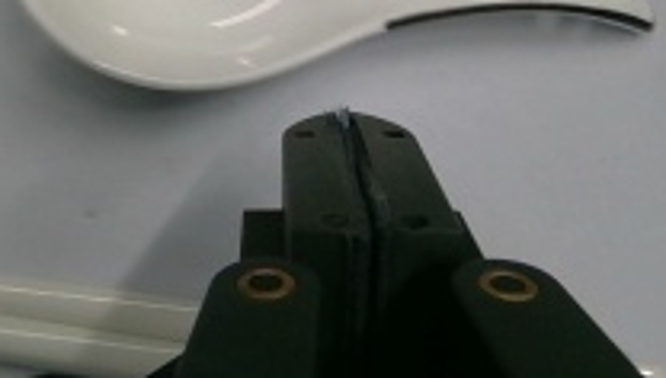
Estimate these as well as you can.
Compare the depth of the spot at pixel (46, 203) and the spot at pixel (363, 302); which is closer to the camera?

the spot at pixel (363, 302)

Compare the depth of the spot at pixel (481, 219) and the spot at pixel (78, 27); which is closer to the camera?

the spot at pixel (78, 27)

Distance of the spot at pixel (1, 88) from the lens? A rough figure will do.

13 cm

